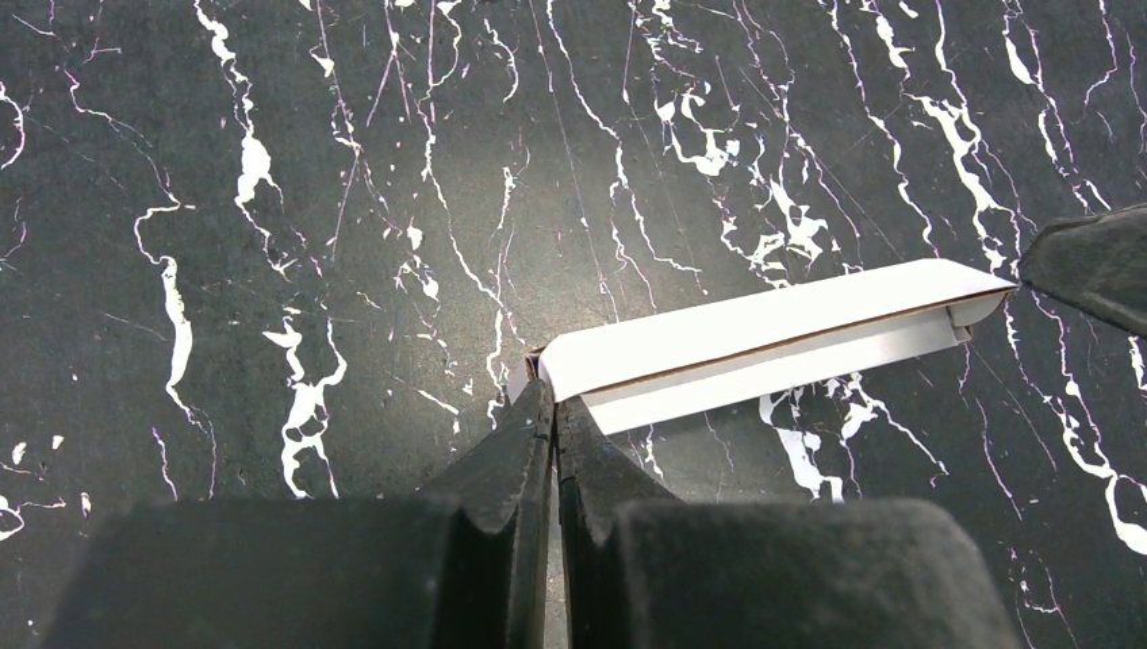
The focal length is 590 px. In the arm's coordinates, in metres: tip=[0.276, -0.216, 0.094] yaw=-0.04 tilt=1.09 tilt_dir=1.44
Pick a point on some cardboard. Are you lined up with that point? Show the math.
Cardboard: at (655, 368)
Where the gripper would land if it went straight down: (520, 417)
Gap right in the image ≈ 0.023 m
Gap up in the image ≈ 0.007 m
Image right, in the arm's axes = (cos(yaw), sin(yaw)) = (cos(-0.04), sin(-0.04)) = (0.999, -0.040)
Image up, in the arm's axes = (-sin(yaw), cos(yaw)) = (0.040, 0.999)
Move = gap right × image right + gap up × image up = 0.023 × (0.999, -0.040) + 0.007 × (0.040, 0.999) = (0.023, 0.006) m
New position = tip + move = (0.276, -0.216) + (0.023, 0.006) = (0.299, -0.210) m
Distance to move = √(0.023² + 0.006²) = 0.024 m
Lined up (within 0.02 m)? 0.024 ≥ 0.02, so no
